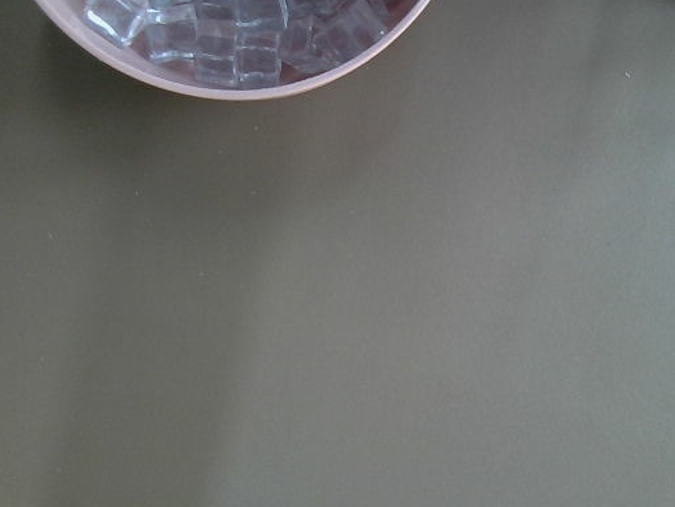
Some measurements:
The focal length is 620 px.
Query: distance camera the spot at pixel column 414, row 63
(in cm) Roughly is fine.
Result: 35 centimeters
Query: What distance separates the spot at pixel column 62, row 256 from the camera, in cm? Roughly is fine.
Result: 35 centimeters
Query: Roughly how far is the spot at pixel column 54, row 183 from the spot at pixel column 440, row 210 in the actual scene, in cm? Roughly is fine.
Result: 22 centimeters
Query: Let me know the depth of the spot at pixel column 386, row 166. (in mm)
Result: 351 millimeters
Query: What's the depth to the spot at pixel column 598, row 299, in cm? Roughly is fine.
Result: 35 centimeters
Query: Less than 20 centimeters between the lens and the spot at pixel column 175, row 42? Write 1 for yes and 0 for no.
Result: 0
